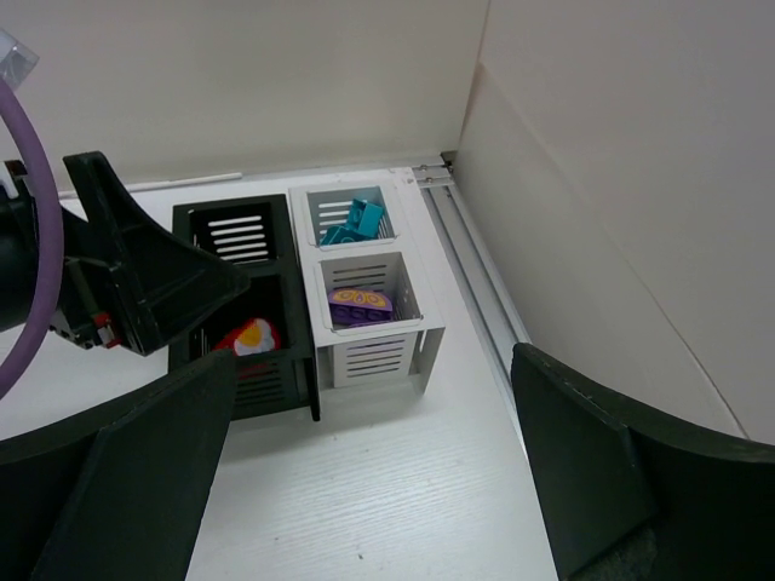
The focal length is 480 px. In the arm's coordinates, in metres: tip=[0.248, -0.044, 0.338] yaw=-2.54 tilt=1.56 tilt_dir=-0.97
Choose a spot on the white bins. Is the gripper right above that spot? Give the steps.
White bins: at (375, 351)
Where the gripper would land: (364, 561)
Offset right in the image ≈ 0.004 m
Offset up in the image ≈ 0.148 m
Image right, in the arm's axes = (cos(yaw), sin(yaw)) = (cos(-2.54), sin(-2.54)) = (-0.824, -0.566)
Image up, in the arm's axes = (-sin(yaw), cos(yaw)) = (0.566, -0.824)
Move = offset right × image right + offset up × image up = 0.004 × (-0.824, -0.566) + 0.148 × (0.566, -0.824) = (0.080, -0.124) m
Target = tip + move = (0.248, -0.044) + (0.080, -0.124) = (0.328, -0.168) m
Length of the move = √(0.080² + (-0.124)²) = 0.148 m
Lined up (within 0.02 m)? 0.148 ≥ 0.02, so no
